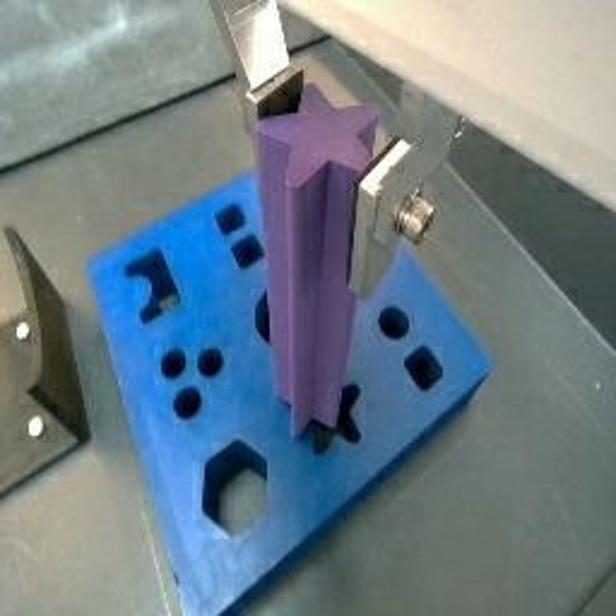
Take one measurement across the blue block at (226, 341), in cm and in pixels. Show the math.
True size ≈ 23.5 cm
Edge pixels: (141, 232), (351, 502)
Size in the image = √((351 - 141)² + (502 - 232)²) = 342 px
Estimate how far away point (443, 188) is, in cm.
41.1
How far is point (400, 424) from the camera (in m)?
0.248
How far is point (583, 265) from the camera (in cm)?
32.9
